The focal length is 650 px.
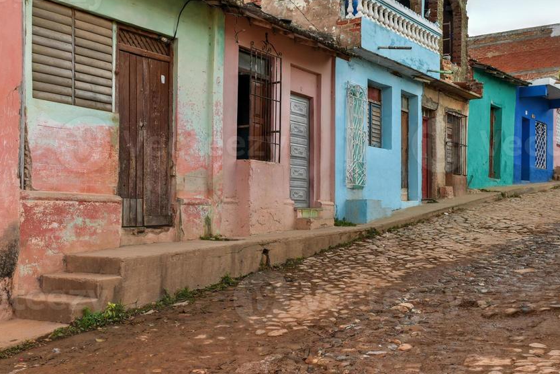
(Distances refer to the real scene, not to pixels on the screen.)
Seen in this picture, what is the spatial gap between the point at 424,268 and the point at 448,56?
10195mm

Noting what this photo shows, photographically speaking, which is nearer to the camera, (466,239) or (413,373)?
(413,373)

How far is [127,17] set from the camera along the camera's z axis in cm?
766

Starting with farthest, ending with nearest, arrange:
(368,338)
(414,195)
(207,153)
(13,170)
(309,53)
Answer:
(414,195), (309,53), (207,153), (13,170), (368,338)

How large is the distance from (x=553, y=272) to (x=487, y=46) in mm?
22477

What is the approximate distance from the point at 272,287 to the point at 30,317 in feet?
8.47

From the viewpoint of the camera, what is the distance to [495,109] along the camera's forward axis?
19.3m

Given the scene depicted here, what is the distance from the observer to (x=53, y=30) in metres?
6.84

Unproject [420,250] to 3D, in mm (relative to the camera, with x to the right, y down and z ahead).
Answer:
(2078, 932, 9582)

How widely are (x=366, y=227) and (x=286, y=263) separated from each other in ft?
8.53

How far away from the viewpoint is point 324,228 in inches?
420

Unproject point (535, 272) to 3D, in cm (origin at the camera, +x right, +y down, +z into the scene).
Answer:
(300, 100, 758)

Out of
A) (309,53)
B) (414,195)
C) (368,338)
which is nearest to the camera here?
(368,338)

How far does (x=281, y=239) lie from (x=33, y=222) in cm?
337

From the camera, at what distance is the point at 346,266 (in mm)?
8659

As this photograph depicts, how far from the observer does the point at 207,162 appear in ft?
29.1

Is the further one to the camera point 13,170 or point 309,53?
point 309,53

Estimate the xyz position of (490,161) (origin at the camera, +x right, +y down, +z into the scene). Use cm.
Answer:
(619, -74, 1893)

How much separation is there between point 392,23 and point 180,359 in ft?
31.9

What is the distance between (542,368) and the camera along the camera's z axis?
432 centimetres

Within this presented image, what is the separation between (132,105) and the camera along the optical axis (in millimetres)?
7885

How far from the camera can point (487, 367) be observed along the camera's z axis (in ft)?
14.5
